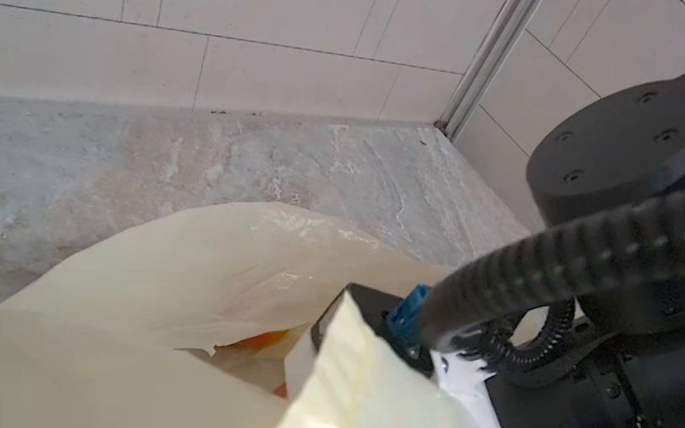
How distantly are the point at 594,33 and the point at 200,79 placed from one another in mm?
555

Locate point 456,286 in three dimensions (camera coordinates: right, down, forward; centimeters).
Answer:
(1.5, 1.0, 7.6)

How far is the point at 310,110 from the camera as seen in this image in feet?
2.653

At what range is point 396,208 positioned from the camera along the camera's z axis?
70.0cm

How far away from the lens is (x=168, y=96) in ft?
2.204

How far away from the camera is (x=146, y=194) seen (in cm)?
52.2

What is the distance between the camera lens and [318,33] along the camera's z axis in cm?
73.7

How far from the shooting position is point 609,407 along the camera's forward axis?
0.658 feet

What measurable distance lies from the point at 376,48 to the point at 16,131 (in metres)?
0.465

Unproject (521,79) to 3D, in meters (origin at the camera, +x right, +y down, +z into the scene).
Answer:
(0.284, -0.191, 0.934)

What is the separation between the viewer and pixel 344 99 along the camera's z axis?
0.833 metres

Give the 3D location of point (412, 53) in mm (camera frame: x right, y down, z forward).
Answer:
(101, -208, 856)

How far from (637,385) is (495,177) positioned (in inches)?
30.26

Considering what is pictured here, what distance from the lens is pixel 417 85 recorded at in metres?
0.907

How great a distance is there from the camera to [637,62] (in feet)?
2.633
